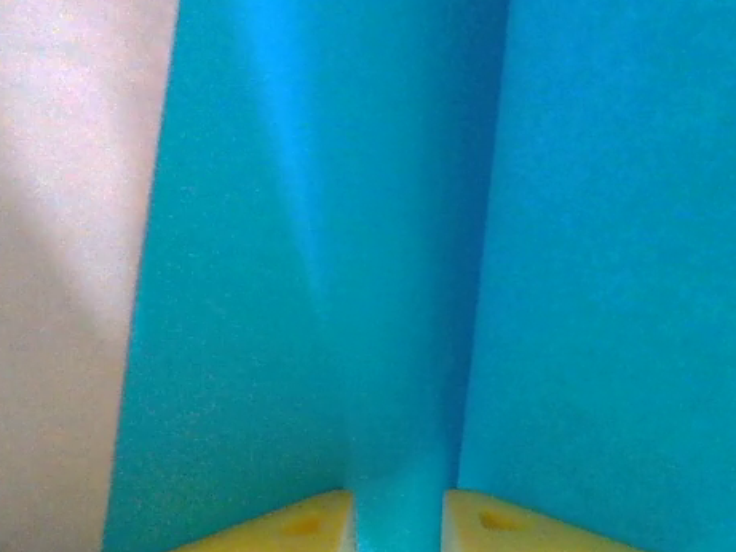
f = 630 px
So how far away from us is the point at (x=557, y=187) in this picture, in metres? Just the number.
0.074
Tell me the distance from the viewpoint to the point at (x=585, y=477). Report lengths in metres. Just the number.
0.075
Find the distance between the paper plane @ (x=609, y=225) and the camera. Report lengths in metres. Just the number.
0.069
